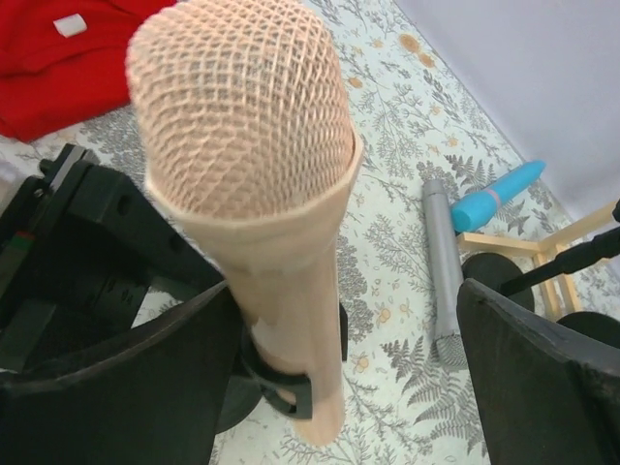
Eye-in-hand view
spatial distance point 555,423 to the pink microphone at pixel 246,165: 7.5cm
spatial distance point 321,328 to point 102,41: 44.8cm
spatial distance point 451,264 to point 203,196: 42.6cm
